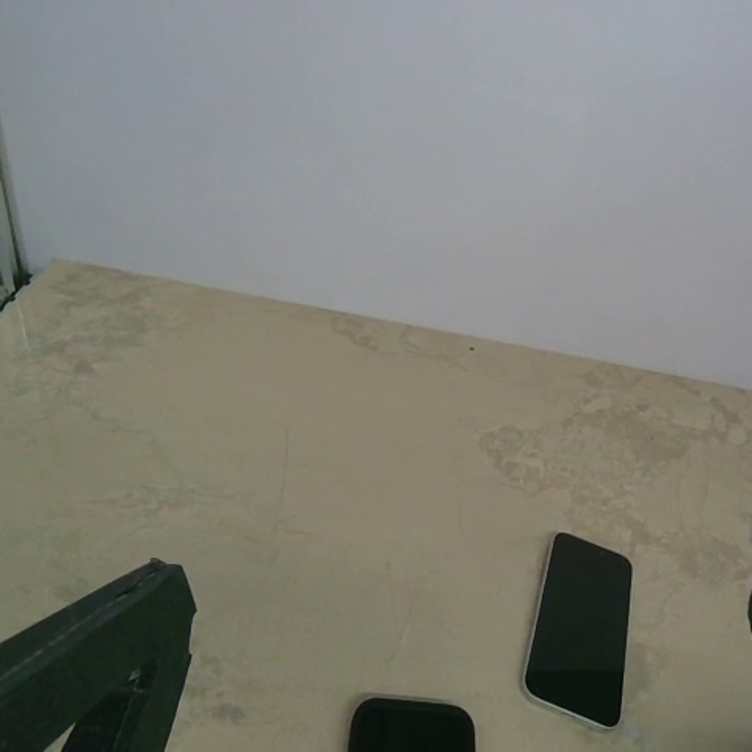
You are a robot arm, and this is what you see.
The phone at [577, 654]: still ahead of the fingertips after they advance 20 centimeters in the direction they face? Yes.
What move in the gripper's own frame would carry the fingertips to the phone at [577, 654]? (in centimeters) Right: 7.8 centimeters, then down: 29.4 centimeters, then forward: 23.7 centimeters.
